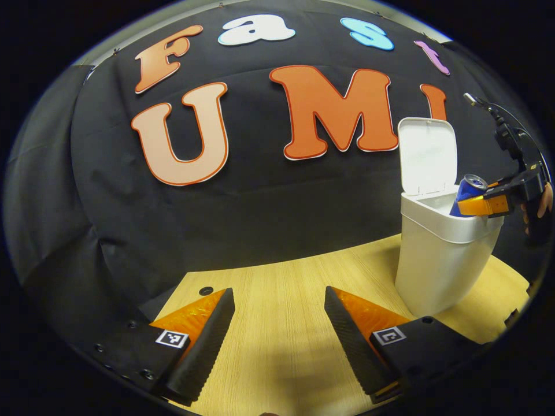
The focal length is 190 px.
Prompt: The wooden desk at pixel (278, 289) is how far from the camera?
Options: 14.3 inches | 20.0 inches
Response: 20.0 inches

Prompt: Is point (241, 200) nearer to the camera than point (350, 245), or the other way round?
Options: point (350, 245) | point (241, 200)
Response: point (241, 200)

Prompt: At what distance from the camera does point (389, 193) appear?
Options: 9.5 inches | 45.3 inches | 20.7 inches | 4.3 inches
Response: 20.7 inches

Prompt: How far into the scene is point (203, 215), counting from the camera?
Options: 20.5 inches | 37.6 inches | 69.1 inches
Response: 20.5 inches

